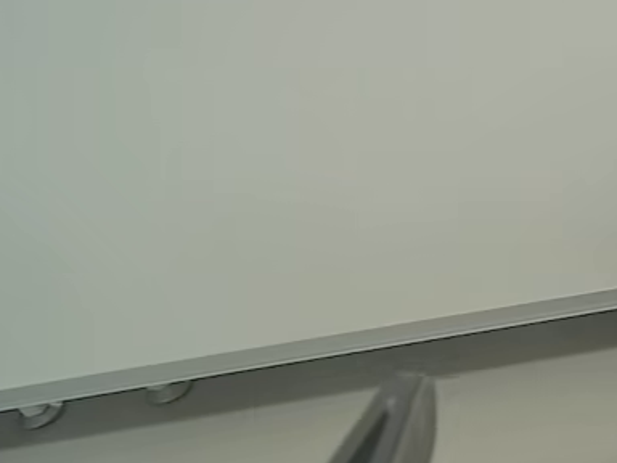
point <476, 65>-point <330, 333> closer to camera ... Point <476, 65>.
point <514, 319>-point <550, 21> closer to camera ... Point <550, 21>.
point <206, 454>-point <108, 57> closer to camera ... Point <108, 57>.
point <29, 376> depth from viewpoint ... 683 mm.
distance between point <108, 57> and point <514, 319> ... 322 mm.
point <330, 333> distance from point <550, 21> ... 288 mm.
